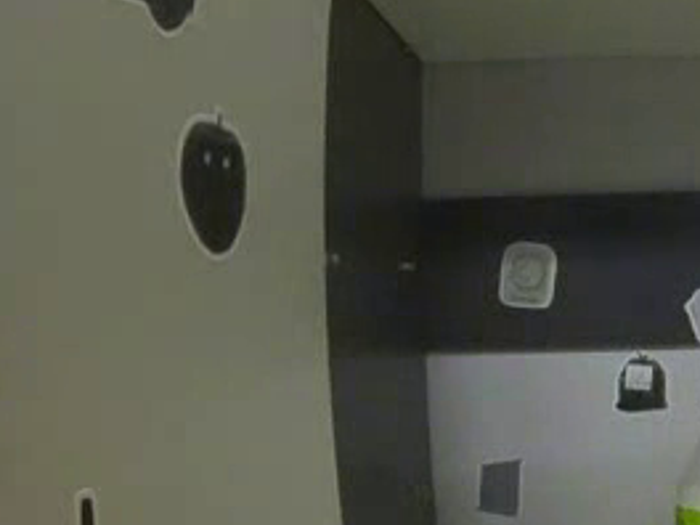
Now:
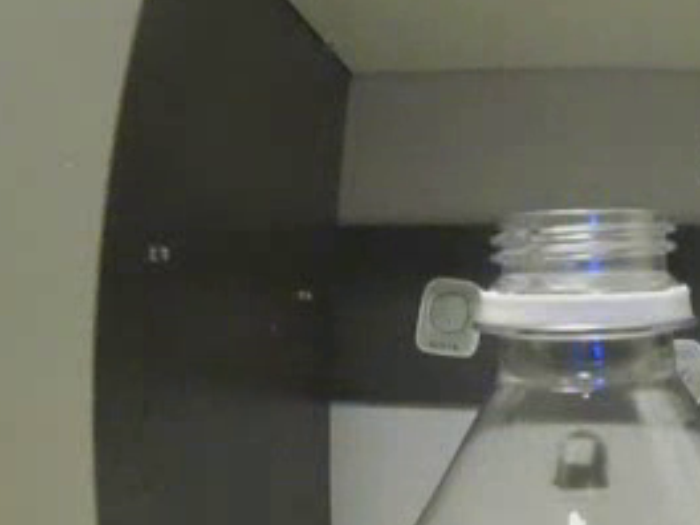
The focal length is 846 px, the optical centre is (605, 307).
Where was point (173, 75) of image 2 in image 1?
[330, 113]
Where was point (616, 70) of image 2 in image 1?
[657, 59]
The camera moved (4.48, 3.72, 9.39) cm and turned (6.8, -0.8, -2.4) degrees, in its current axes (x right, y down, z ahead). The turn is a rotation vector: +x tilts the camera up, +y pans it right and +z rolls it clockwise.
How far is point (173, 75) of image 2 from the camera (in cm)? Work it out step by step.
Match in image 1: (330, 113)
Lens distortion: too large to triangulate
Estimated depth ≈ 27.5 cm
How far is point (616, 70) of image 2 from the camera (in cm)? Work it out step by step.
Match in image 1: (657, 59)
Lens distortion: too large to triangulate
Estimated depth ≈ 50.3 cm
